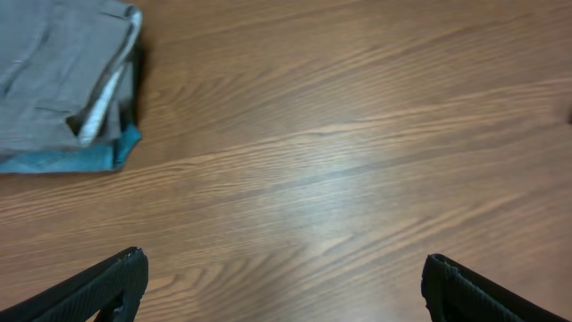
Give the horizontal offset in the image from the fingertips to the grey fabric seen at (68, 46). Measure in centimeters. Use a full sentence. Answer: For the fingers to line up with the grey fabric seen at (68, 46), the hand should shift 27.6 cm to the left.
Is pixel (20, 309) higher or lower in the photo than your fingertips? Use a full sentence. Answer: Pixel (20, 309) is lower in the photo.
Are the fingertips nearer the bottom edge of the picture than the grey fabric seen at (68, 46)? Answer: Yes.
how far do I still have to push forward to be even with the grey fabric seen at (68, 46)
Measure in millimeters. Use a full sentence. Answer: The gripper's remaining advance to be level with the grey fabric seen at (68, 46) is 319 mm.
